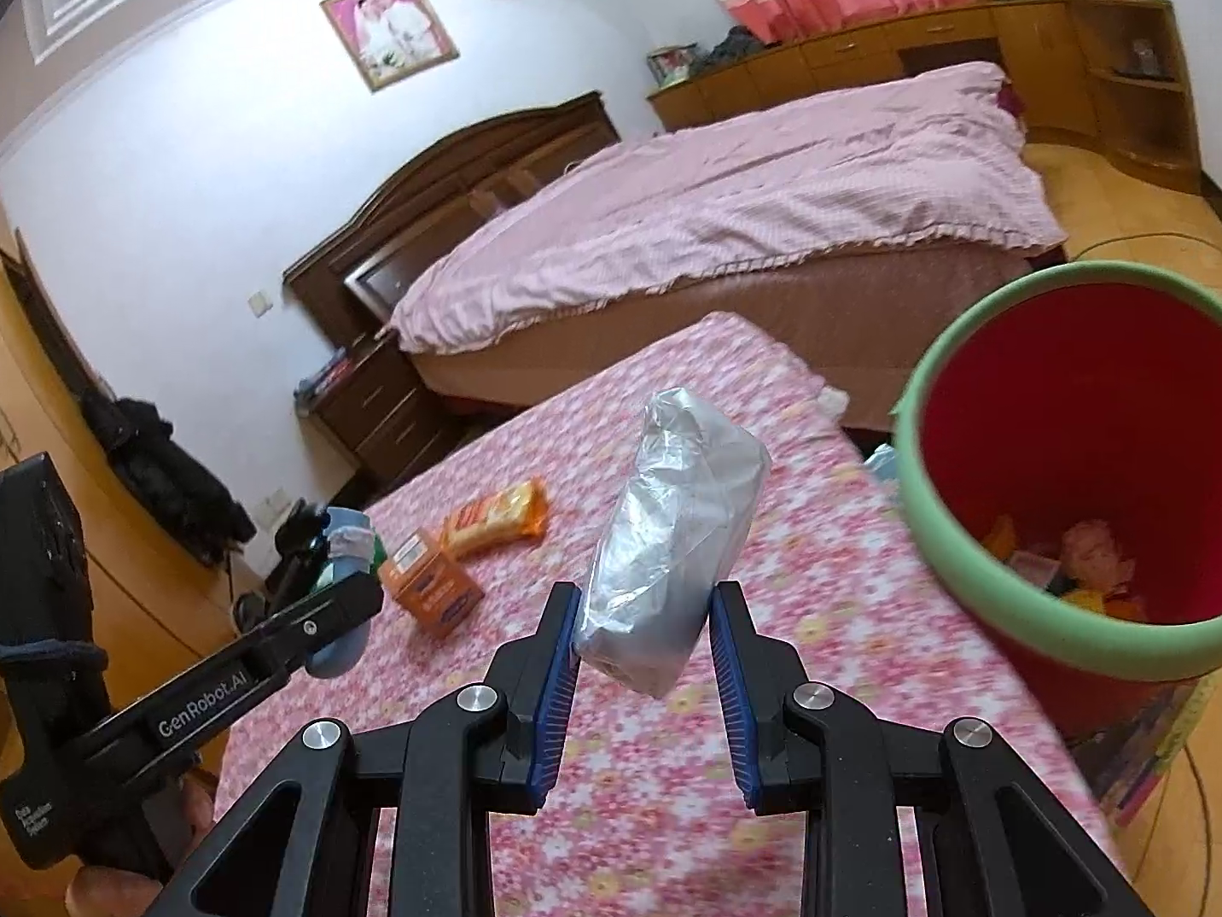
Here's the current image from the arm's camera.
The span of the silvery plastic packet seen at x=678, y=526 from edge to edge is 3.0 cm.
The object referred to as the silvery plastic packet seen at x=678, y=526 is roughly 6.7 cm long.
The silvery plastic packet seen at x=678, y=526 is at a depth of 11.6 cm.
